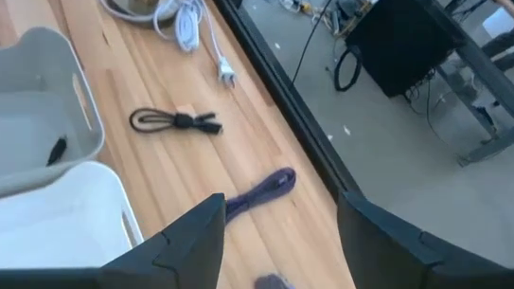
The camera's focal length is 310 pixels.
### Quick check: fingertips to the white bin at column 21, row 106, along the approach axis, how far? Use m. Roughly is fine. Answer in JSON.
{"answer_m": 0.20}

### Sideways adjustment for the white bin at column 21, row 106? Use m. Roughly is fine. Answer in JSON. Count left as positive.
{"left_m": 0.24}

